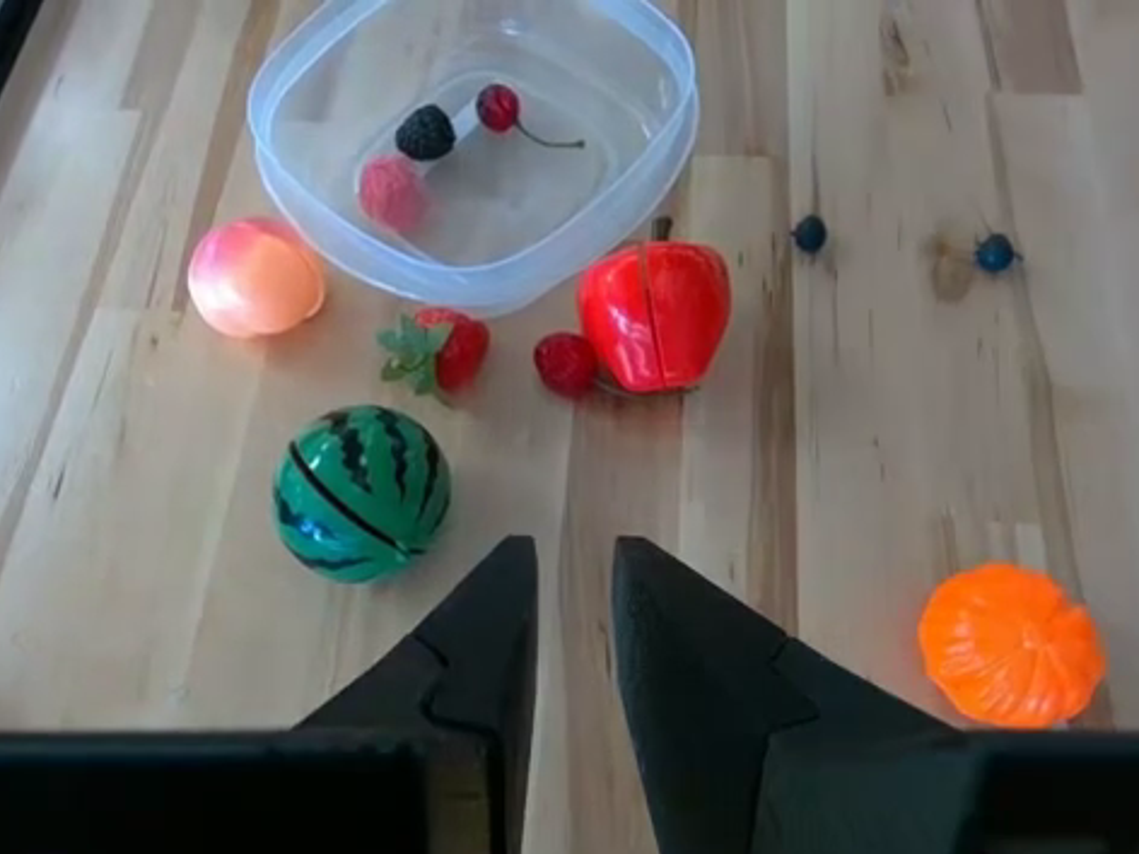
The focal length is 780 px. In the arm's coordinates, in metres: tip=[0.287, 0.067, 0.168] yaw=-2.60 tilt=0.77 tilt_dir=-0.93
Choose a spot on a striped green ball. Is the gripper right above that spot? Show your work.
Striped green ball: pixel (363, 493)
Where the gripper would land: (598, 703)
Error right in the picture ≈ -0.072 m
Error up in the picture ≈ 0.060 m
Picture right, in the arm's axes = (cos(yaw), sin(yaw)) = (cos(-2.60), sin(-2.60)) = (-0.857, -0.516)
Picture up, in the arm's axes = (-sin(yaw), cos(yaw)) = (0.516, -0.857)
Move = error right * picture right + error up * picture up = -0.072 * (-0.857, -0.516) + 0.060 * (0.516, -0.857) = (0.093, -0.014) m
Target = tip + move = (0.287, 0.067) + (0.093, -0.014) = (0.380, 0.053) m
Distance to move = sqrt(0.093^2 + (-0.014)^2) = 0.094 m
Lined up (within 0.02 m)? 0.094 >= 0.02, so no
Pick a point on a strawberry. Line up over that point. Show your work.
Strawberry: pixel (442, 351)
Where the gripper would land: (598, 703)
Error right in the picture ≈ -0.055 m
Error up in the picture ≈ 0.129 m
Picture right, in the arm's axes = (cos(yaw), sin(yaw)) = (cos(-2.60), sin(-2.60)) = (-0.857, -0.516)
Picture up, in the arm's axes = (-sin(yaw), cos(yaw)) = (0.516, -0.857)
Move = error right * picture right + error up * picture up = -0.055 * (-0.857, -0.516) + 0.129 * (0.516, -0.857) = (0.114, -0.082) m
Target = tip + move = (0.287, 0.067) + (0.114, -0.082) = (0.401, -0.015) m
Distance to move = sqrt(0.114^2 + (-0.082)^2) = 0.140 m
Lined up to begin with (within 0.02 m)? 0.140 >= 0.02, so no
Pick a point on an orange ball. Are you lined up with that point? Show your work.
Orange ball: pixel (1009, 645)
Where the gripper would land: (598, 703)
Error right in the picture ≈ 0.129 m
Error up in the picture ≈ 0.013 m
Picture right, in the arm's axes = (cos(yaw), sin(yaw)) = (cos(-2.60), sin(-2.60)) = (-0.857, -0.516)
Picture up, in the arm's axes = (-sin(yaw), cos(yaw)) = (0.516, -0.857)
Move = error right * picture right + error up * picture up = 0.129 * (-0.857, -0.516) + 0.013 * (0.516, -0.857) = (-0.104, -0.078) m
Target = tip + move = (0.287, 0.067) + (-0.104, -0.078) = (0.183, -0.011) m
Distance to move = sqrt((-0.104)^2 + (-0.078)^2) = 0.130 m
Lined up (within 0.02 m)? 0.130 >= 0.02, so no
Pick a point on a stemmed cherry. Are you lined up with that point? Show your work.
Stemmed cherry: pixel (500, 107)
Where the gripper would land: (598, 703)
Error right in the picture ≈ -0.035 m
Error up in the picture ≈ 0.262 m
Picture right, in the arm's axes = (cos(yaw), sin(yaw)) = (cos(-2.60), sin(-2.60)) = (-0.857, -0.516)
Picture up, in the arm's axes = (-sin(yaw), cos(yaw)) = (0.516, -0.857)
Move = error right * picture right + error up * picture up = -0.035 * (-0.857, -0.516) + 0.262 * (0.516, -0.857) = (0.165, -0.206) m
Target = tip + move = (0.287, 0.067) + (0.165, -0.206) = (0.452, -0.139) m
Distance to move = sqrt(0.165^2 + (-0.206)^2) = 0.264 m
Lined up (within 0.02 m)? 0.264 >= 0.02, so no
